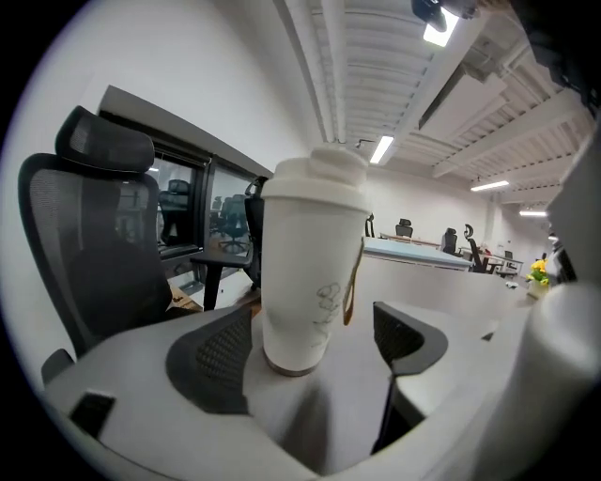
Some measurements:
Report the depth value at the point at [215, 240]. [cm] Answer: I'd estimate 127.8 cm.
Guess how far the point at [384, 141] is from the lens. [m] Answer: 1.984 m or so.
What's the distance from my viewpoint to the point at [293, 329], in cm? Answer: Roughly 9.6 cm from the viewpoint.
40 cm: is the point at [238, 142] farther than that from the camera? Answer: yep
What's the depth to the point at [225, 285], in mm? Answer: 1354 mm, roughly.
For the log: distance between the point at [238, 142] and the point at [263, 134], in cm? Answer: About 40.8 cm, straight-line.
